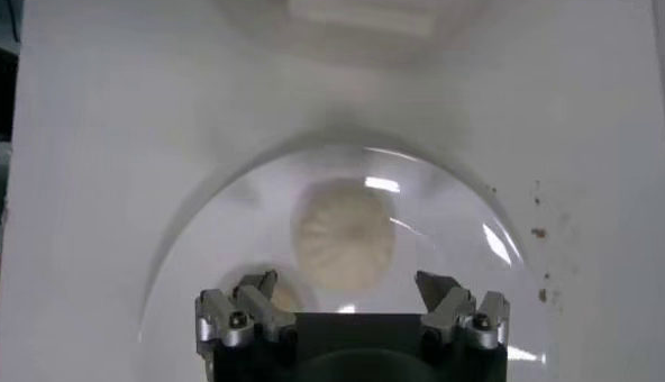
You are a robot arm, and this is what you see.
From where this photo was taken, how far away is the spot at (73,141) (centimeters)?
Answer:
29.0 cm
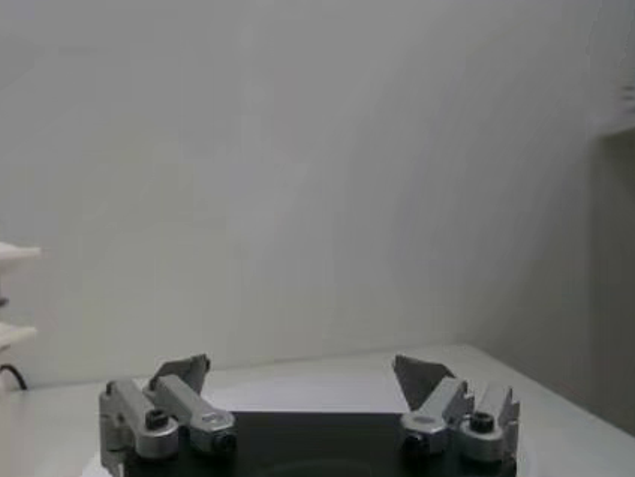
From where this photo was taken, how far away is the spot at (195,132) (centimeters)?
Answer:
68.4 cm
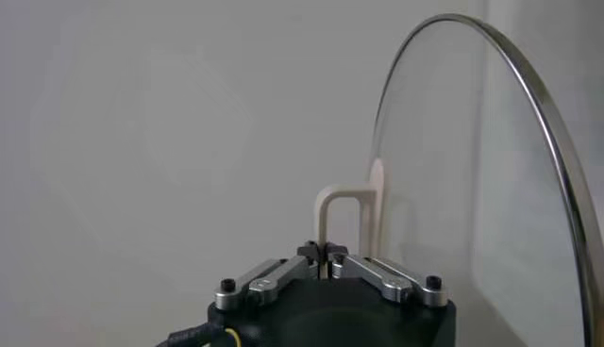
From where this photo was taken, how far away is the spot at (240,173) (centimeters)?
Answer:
59.3 cm
